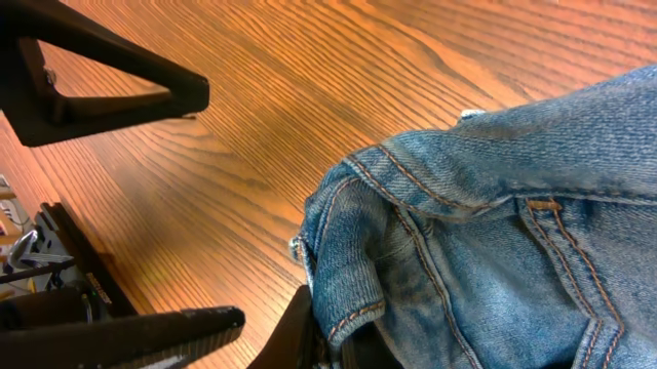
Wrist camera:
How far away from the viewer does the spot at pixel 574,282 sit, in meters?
~0.116 meters
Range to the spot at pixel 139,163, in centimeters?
~35.8 centimeters
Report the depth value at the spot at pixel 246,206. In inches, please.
~11.6 inches
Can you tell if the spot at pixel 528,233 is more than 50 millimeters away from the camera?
yes
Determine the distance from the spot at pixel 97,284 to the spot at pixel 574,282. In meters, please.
~0.408 meters
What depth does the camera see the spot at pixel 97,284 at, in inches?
~13.7 inches
